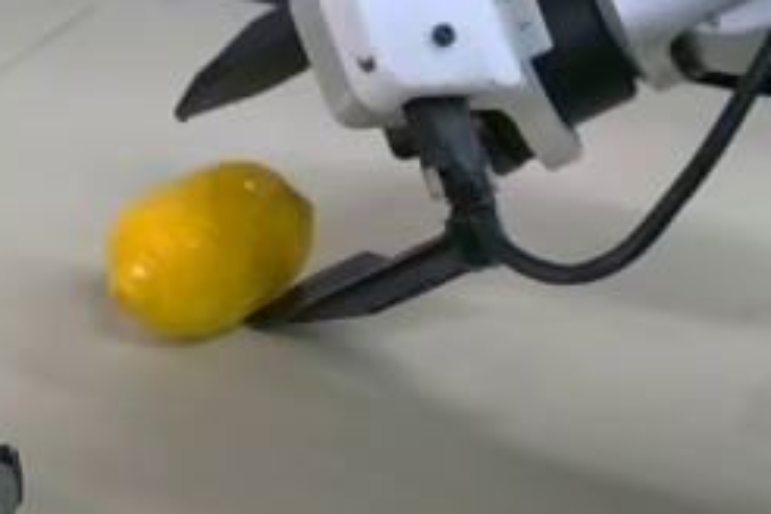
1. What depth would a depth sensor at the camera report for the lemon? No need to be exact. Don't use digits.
three hundred sixty-nine millimetres
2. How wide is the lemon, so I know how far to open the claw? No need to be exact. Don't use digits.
forty-eight millimetres
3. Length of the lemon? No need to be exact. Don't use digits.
sixty-nine millimetres
